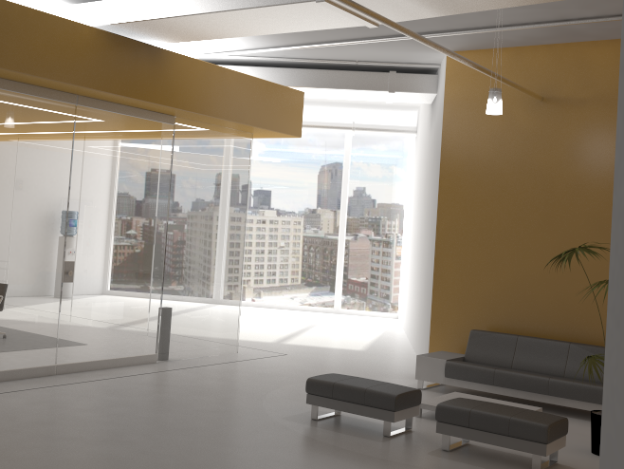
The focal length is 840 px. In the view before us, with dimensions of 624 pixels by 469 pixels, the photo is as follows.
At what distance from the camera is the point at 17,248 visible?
9114mm

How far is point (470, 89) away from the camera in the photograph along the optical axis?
38.1ft

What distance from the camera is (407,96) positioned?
1335cm

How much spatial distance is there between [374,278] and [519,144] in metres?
9.07

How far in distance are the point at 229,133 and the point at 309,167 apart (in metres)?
7.98

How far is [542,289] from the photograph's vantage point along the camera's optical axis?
11.0m

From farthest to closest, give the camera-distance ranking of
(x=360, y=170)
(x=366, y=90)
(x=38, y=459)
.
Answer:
1. (x=360, y=170)
2. (x=366, y=90)
3. (x=38, y=459)

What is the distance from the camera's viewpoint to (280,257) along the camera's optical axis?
20025mm

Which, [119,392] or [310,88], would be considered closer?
[119,392]

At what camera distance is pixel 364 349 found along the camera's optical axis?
46.1ft

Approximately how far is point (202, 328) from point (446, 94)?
472cm

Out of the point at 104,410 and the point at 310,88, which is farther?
the point at 310,88

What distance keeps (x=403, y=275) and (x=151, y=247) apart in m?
8.93

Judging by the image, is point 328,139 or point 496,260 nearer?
point 496,260

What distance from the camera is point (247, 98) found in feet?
38.0

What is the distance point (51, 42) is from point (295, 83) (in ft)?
16.6

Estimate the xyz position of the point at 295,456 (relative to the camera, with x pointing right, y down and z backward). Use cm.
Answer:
(-14, 184, -710)

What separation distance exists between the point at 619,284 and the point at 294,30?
241 inches

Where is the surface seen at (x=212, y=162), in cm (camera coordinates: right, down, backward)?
(-140, -101, -1182)

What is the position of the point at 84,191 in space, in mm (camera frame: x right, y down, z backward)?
(-2715, -513, -9879)

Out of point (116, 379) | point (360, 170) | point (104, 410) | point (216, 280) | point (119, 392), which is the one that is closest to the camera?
point (104, 410)

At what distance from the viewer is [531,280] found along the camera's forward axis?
11.1 m

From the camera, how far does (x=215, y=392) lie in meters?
9.46
